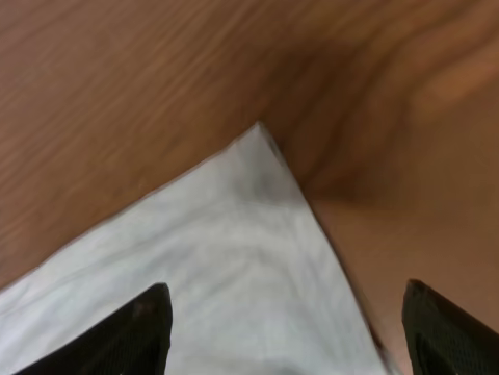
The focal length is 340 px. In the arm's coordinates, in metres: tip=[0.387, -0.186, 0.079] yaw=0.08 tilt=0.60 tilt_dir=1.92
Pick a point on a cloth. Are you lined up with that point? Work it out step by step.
Cloth: at (219, 238)
Going straight down, the gripper lands at: (314, 275)
Error right in the picture ≈ -0.053 m
Error up in the picture ≈ 0.018 m
Picture right, in the arm's axes = (cos(yaw), sin(yaw)) = (cos(0.08), sin(0.08)) = (0.997, 0.080)
Picture up, in the arm's axes = (-sin(yaw), cos(yaw)) = (-0.080, 0.997)
Move = error right * picture right + error up * picture up = -0.053 * (0.997, 0.080) + 0.018 * (-0.080, 0.997) = (-0.054, 0.014) m
Goal = tip + move = (0.387, -0.186) + (-0.054, 0.014) = (0.333, -0.172) m
Length of the move = sqrt((-0.054)^2 + 0.014^2) = 0.056 m
Lined up (within 0.02 m)? 0.056 >= 0.02, so no
